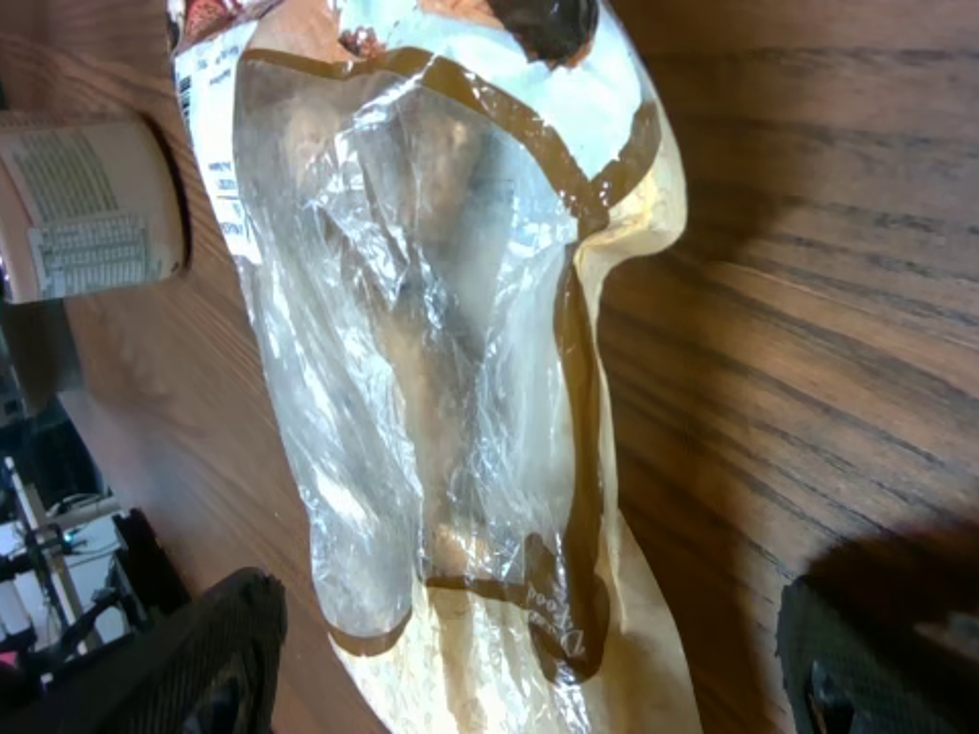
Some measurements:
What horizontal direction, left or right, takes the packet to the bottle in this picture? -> left
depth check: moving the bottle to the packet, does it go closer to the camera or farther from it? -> closer
